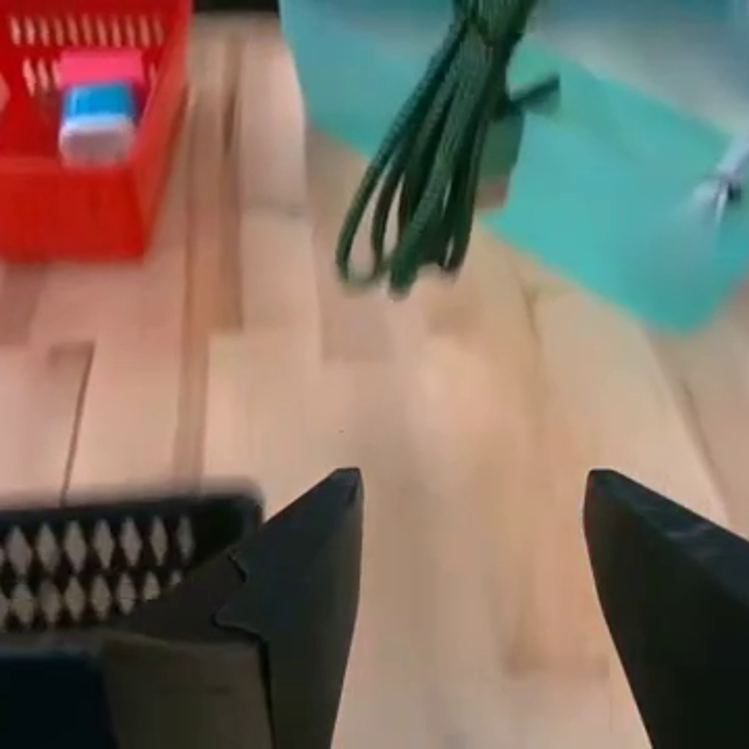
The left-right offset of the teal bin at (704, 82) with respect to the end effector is 15.2 centimeters to the right.
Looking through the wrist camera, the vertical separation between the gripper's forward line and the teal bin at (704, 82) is 8.5 centimeters up.
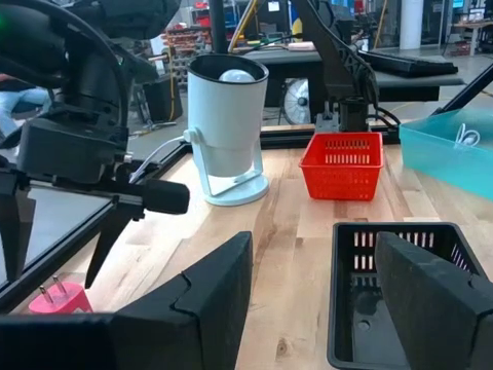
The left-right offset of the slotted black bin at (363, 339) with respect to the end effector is 5.1 centimeters to the right.
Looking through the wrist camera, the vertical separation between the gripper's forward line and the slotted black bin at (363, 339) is 14.9 centimeters down.
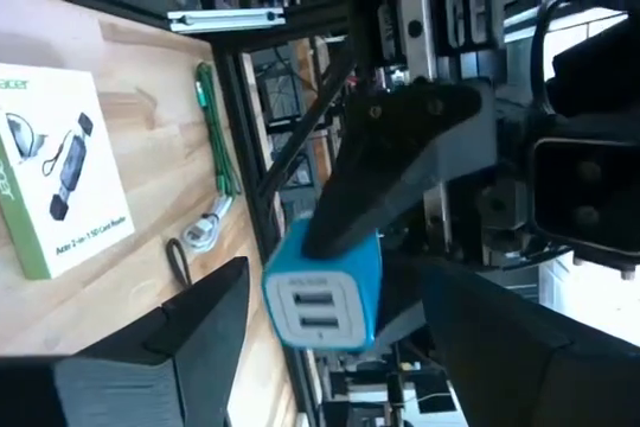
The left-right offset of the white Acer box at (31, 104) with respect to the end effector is 16.3 centimeters to the left.
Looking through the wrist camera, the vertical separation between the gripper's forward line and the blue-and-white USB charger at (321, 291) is 0.5 centimeters down.
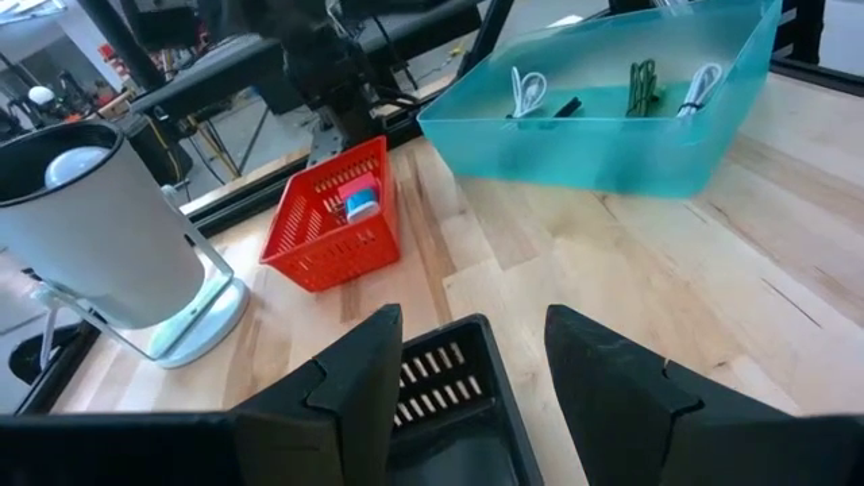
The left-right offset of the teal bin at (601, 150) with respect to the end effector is 10.6 centimeters to the right.
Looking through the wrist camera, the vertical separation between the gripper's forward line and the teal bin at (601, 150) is 1.4 centimeters up.
